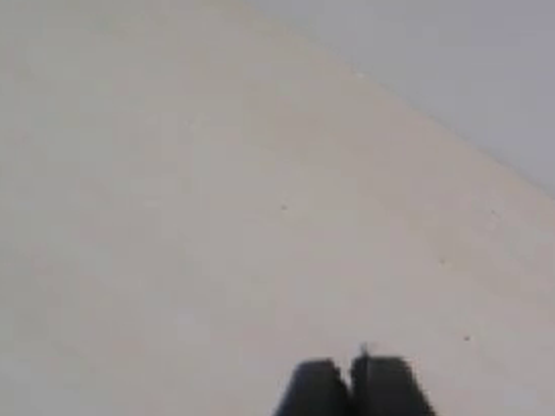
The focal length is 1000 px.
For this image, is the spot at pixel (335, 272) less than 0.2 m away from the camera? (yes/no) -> No
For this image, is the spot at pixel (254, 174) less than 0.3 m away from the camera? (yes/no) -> No
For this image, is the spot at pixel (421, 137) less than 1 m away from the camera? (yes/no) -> Yes
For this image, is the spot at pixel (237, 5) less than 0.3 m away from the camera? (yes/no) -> No
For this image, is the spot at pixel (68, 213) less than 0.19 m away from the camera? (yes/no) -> No
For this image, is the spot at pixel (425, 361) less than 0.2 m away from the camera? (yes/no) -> No
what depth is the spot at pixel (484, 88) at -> ~0.626 m
